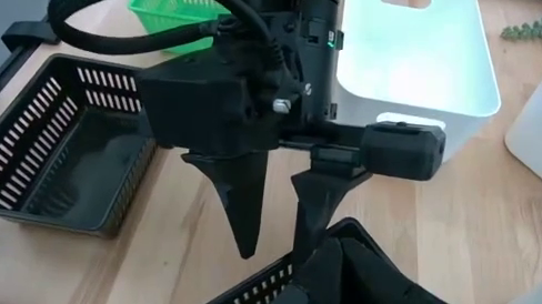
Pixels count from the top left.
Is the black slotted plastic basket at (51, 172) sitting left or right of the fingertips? left
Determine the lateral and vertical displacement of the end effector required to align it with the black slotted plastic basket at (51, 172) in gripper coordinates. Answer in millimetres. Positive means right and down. -225, 37
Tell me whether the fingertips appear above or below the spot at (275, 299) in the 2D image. above
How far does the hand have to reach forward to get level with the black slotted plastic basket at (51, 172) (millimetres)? 193
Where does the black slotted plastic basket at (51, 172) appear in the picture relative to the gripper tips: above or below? above
